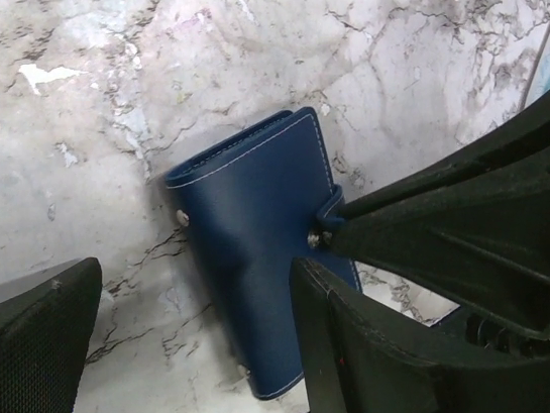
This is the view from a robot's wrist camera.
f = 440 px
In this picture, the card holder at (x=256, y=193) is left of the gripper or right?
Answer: Right
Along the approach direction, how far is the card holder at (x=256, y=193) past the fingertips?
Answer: About 2.9 centimeters
